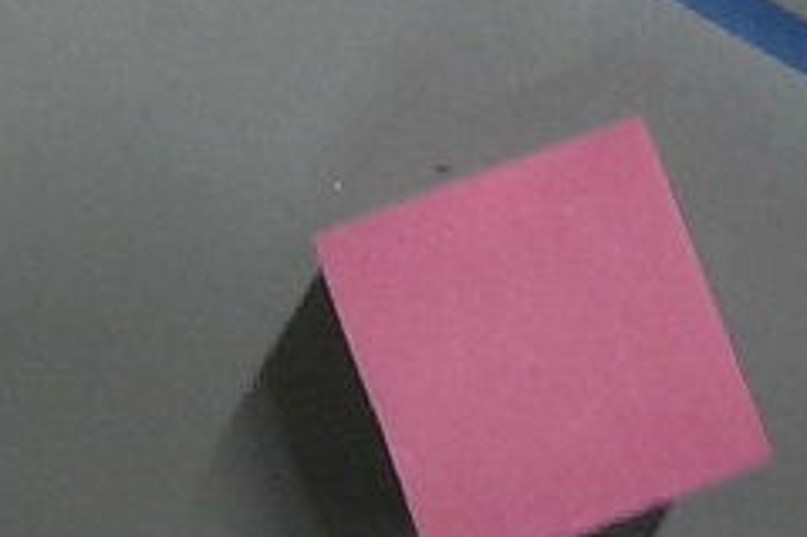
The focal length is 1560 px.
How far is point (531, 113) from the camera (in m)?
0.321
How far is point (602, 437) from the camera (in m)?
0.257
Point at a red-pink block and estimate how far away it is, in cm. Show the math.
Position in the image: (531, 322)
Edges: (477, 177), (607, 525)
Size in pixels = √((607 − 477)² + (525 − 177)²) = 371 px
Real size ≈ 6.1 cm
Distance = focal length × real size / size in pixels = 1560 × 6.1 / 371 = 25.6 cm
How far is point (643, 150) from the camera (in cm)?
26.1
